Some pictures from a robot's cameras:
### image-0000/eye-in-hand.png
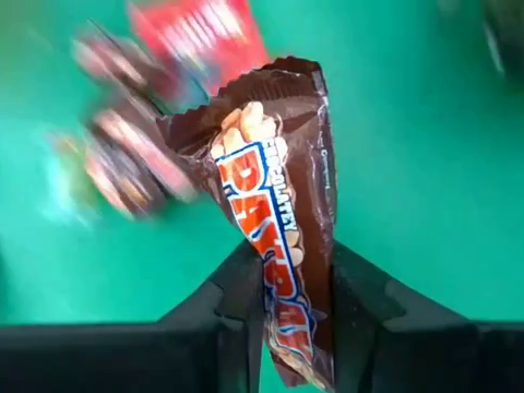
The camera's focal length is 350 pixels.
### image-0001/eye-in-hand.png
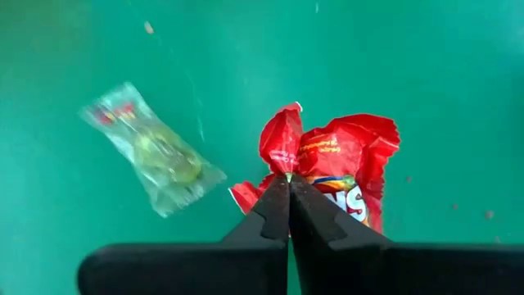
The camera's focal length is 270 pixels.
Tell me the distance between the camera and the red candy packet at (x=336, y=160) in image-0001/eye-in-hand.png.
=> Its depth is about 113 millimeters.
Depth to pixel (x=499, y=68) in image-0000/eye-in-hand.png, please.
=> Close to 211 millimeters.
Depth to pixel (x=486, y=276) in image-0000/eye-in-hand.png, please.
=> Around 195 millimeters.
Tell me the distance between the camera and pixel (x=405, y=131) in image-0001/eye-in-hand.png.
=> Close to 153 millimeters.
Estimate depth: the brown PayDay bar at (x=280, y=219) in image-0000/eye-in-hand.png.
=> Maybe 80 millimeters.
